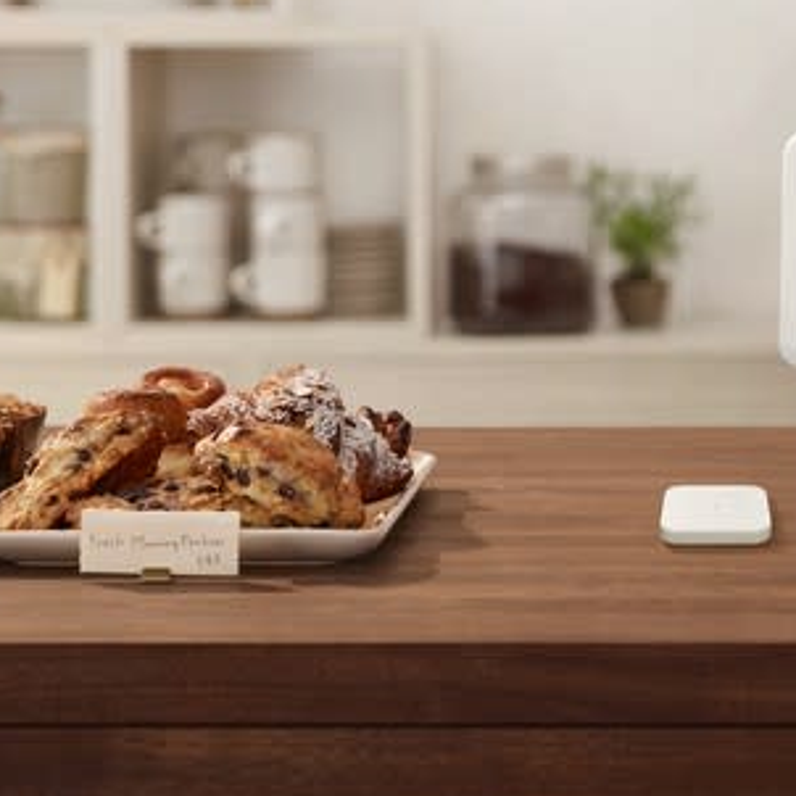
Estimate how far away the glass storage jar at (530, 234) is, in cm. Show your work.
Opposite edges: (526, 160), (525, 334)
Physical size ≈ 27.1 cm
Size in the image = sqrt((526 - 525)^2 + (334 - 160)^2) = 174 px
Focal length ≈ 2060 px
Depth = focal length * physical size / size in the image = 2060 * 27.1 / 174 = 320.8 cm
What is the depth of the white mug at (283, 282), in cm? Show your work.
Opposite edges: (229, 286), (326, 286)
Physical size ≈ 15.3 cm
Size in the image = 326 - 229 = 97 px
Depth = focal length * physical size / size in the image = 2060 * 15.3 / 97 = 324.9 cm
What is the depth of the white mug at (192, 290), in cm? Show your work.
Opposite edges: (155, 285), (228, 285)
Physical size ≈ 11.5 cm
Size in the image = 228 - 155 = 73 px
Depth = focal length * physical size / size in the image = 2060 * 11.5 / 73 = 324.5 cm
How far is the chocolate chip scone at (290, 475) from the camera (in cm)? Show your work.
Opposite edges: (205, 473), (350, 476)
Physical size ≈ 10.6 cm
Size in the image = sqrt((350 - 205)^2 + (476 - 473)^2) = 145 px
Depth = focal length * physical size / size in the image = 2060 * 10.6 / 145 = 150.6 cm
